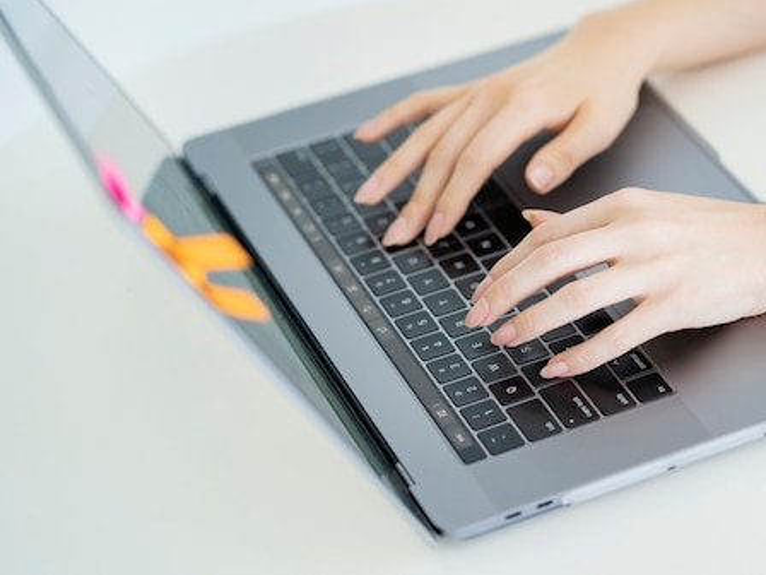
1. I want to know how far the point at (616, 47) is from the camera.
138 centimeters
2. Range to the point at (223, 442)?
118 centimeters
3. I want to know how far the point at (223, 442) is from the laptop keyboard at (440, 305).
13 centimeters
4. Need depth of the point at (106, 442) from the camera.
118 centimeters
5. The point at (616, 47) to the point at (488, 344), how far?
25 centimeters
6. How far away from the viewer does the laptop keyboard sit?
123 centimeters
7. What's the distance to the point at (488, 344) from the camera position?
120 centimeters
